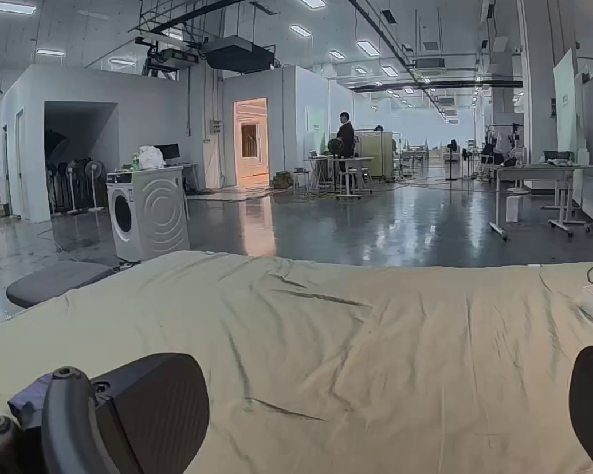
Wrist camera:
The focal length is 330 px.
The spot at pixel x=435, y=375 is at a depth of 0.56 m.
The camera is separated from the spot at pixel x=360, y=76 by 7.08 m.
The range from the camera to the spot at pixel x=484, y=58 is 5.78 m.
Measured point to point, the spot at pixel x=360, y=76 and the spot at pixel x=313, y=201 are 3.62 m apart.
